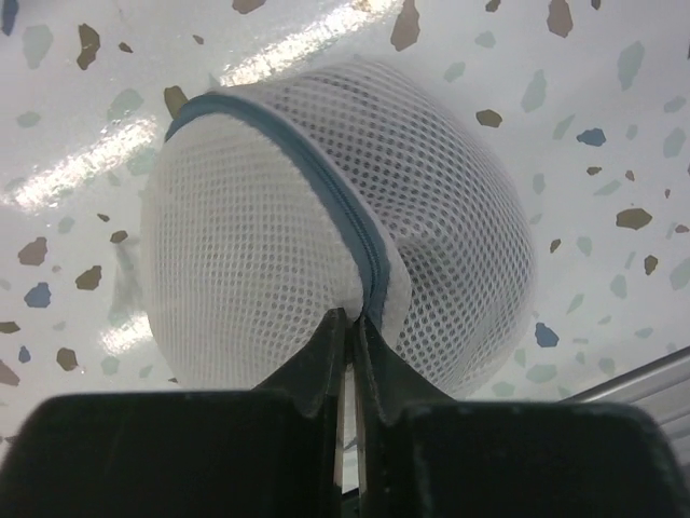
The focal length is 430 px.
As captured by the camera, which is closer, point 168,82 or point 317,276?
point 317,276

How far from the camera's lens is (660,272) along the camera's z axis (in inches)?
10.02

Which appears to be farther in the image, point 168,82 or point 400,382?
point 168,82

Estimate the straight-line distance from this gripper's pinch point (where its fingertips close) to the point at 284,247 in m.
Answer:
0.038

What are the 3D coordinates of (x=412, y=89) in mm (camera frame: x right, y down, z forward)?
(28, -84, 202)

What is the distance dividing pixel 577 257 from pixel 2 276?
1.071 feet

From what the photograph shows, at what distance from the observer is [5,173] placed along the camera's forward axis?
213mm

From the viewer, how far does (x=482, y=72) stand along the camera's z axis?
0.688ft

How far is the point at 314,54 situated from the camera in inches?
7.96

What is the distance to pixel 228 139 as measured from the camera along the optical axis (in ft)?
0.596

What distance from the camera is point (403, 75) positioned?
20.7 centimetres

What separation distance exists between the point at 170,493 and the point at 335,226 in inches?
4.59

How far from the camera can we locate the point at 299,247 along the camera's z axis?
0.516ft

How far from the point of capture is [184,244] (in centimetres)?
20.0

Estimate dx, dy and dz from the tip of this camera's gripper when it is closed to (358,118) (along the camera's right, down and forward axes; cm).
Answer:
(0.4, -8.3, 3.7)

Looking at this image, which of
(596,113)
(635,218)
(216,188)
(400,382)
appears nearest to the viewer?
(400,382)

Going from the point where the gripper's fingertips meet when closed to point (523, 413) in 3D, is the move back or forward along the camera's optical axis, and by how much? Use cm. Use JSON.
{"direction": "back", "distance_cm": 11.6}

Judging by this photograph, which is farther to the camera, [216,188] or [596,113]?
[596,113]

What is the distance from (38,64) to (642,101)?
0.299 meters

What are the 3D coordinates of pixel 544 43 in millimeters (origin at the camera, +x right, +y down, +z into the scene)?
(94, -109, 206)

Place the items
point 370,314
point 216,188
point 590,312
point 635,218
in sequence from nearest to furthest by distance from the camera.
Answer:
point 370,314, point 216,188, point 635,218, point 590,312

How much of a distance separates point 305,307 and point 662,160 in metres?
0.214

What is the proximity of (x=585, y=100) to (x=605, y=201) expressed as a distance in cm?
5.7

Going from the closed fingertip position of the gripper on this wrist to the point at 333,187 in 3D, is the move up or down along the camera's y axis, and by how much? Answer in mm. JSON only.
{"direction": "up", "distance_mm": 45}

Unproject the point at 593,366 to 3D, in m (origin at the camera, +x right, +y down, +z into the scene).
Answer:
(0.157, 0.066, 0.276)

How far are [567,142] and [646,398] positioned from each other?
0.620ft

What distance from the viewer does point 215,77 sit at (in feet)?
0.665
